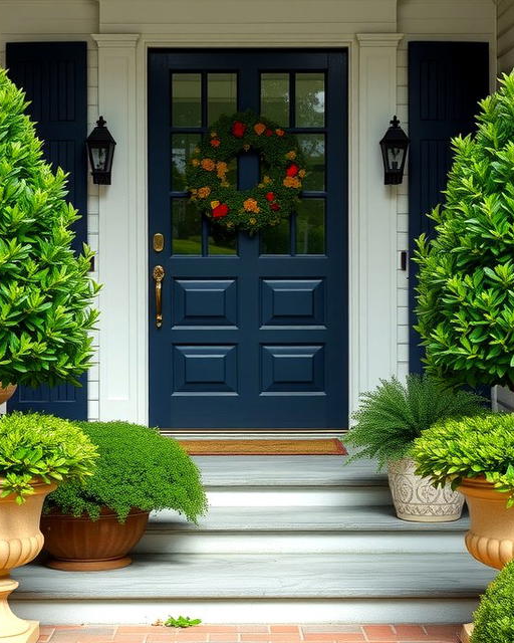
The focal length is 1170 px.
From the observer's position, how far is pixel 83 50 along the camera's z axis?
22.2ft

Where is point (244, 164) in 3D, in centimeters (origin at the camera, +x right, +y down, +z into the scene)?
(-7, -92, 684)

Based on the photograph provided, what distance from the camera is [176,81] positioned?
6.92 meters

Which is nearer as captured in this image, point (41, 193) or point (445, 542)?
point (41, 193)

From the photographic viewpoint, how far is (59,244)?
4.26m

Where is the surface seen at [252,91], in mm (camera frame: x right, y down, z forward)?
(-27, -1358, 6877)

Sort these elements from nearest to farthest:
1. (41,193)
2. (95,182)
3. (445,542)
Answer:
(41,193), (445,542), (95,182)

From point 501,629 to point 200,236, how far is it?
4082 mm

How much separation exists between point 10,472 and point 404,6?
13.4ft

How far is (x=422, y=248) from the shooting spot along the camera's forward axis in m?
4.65

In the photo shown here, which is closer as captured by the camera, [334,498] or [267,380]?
[334,498]

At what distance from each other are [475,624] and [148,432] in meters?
2.02

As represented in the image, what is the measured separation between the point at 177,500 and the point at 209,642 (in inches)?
24.9

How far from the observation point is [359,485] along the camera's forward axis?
5.60 m

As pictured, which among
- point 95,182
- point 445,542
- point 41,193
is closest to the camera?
point 41,193

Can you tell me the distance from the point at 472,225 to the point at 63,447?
5.45 feet

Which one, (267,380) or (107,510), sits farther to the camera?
(267,380)

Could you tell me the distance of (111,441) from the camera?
16.3 feet

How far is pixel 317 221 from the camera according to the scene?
6930 millimetres

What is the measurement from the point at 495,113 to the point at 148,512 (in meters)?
2.18

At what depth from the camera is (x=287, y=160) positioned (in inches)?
269

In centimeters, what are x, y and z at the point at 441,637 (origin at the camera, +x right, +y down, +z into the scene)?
(71, 121, 451)

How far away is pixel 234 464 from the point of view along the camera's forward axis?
599 cm
